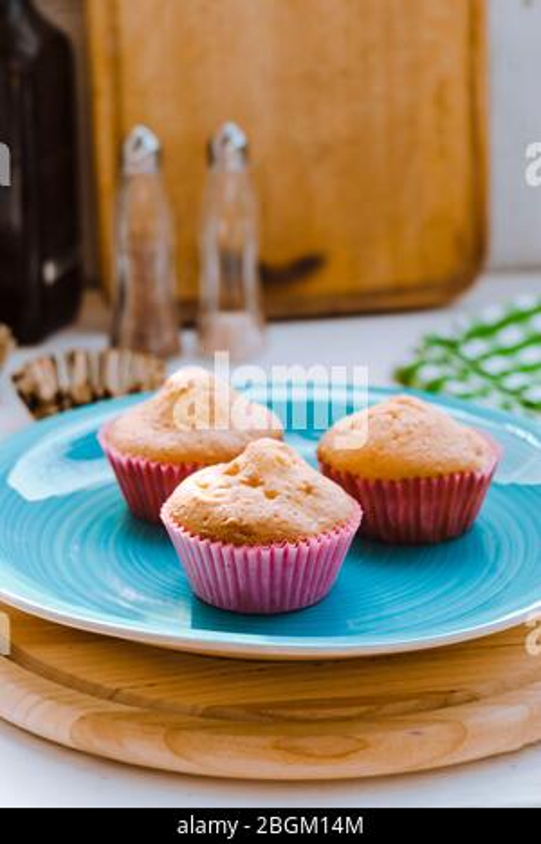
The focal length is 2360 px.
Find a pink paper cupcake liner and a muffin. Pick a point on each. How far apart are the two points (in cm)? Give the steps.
Pink paper cupcake liner: pixel (262, 568), depth ~ 82.4 cm
Muffin: pixel (262, 531), depth ~ 82.8 cm
Difference across the image ~ 1.3 cm
Depth difference = 82.8 - 82.4 = 0.4 cm
Straight-line distance = sqrt(difference across the image**2 + depth difference**2) = sqrt(1.3**2 + 0.4**2) = 1.4 cm
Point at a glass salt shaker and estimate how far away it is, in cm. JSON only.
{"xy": [229, 251], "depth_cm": 122.3}
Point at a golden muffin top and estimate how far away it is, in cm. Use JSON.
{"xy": [260, 498], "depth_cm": 83.2}
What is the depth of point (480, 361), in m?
1.144
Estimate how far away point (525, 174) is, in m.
1.360
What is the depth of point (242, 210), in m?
1.216
